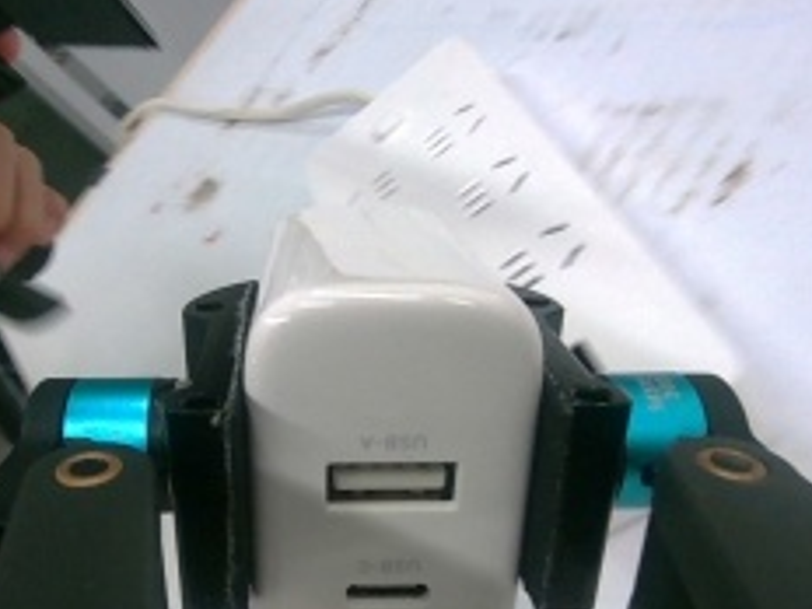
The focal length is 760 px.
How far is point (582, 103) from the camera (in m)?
0.289
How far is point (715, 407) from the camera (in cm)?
9.0
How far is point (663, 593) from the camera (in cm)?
7.6
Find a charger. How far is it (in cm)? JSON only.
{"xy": [393, 341], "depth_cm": 8.3}
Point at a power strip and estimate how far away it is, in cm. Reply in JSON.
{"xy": [442, 152], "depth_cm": 27.9}
